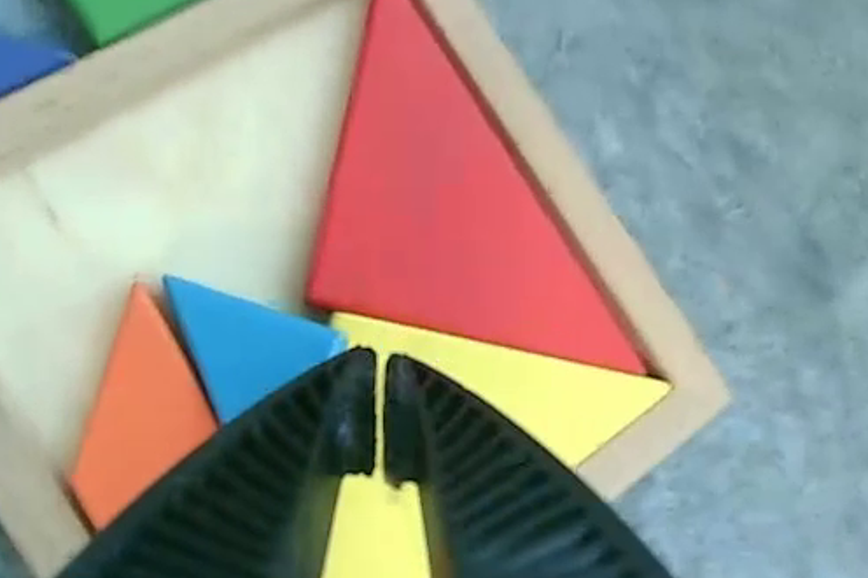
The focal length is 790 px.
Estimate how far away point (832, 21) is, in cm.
18.8
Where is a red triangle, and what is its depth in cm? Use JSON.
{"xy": [436, 235], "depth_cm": 14.8}
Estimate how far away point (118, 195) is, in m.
0.143
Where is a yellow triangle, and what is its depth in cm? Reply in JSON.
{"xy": [573, 407], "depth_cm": 14.9}
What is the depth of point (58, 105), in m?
0.137
